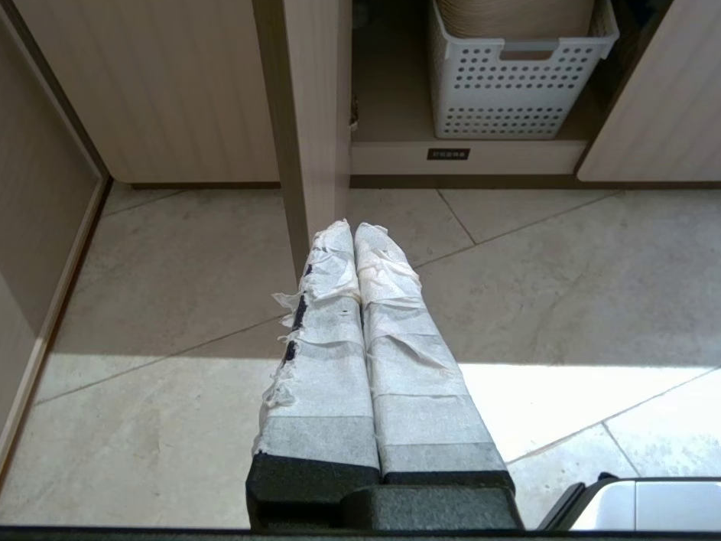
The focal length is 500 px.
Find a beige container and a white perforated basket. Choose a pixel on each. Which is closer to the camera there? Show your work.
Beige container: pixel (485, 14), depth: about 71.4 cm
White perforated basket: pixel (502, 98), depth: about 81.4 cm
Comparison: 71.4 < 81.4
Closer to the camera: beige container
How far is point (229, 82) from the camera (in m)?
0.723
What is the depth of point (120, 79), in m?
0.729
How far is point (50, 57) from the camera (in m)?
0.705
